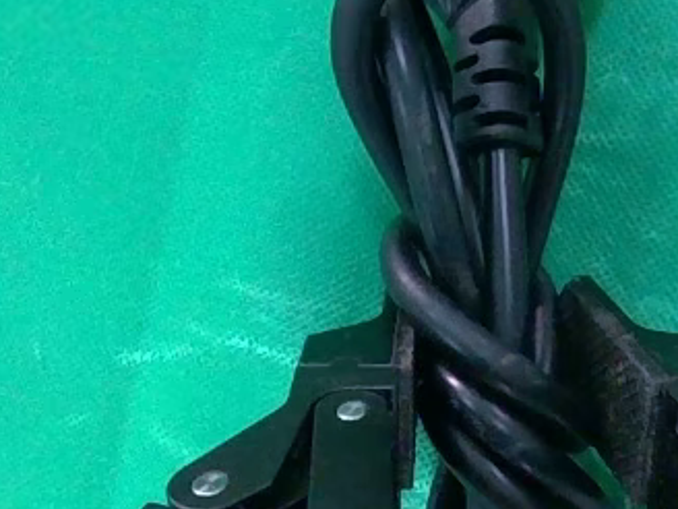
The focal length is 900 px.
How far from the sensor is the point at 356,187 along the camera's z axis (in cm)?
16.4

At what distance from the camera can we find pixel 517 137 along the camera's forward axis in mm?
139

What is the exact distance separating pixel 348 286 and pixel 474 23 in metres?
0.052

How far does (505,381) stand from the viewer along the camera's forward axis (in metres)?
0.134

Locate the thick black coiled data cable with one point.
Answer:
(488, 261)

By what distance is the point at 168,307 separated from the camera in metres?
0.177

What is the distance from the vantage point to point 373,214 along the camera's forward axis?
164 mm

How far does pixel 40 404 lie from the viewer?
0.616 feet

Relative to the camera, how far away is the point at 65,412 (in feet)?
0.610

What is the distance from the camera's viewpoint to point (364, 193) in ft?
0.537

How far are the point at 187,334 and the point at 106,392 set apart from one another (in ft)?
0.071

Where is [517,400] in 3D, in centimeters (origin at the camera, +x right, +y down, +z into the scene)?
(2.7, 2.2, 13.5)

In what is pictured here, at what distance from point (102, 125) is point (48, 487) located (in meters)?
0.074

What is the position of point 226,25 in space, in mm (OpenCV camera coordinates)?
(-19, -41, 166)

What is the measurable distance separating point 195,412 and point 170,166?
0.154ft
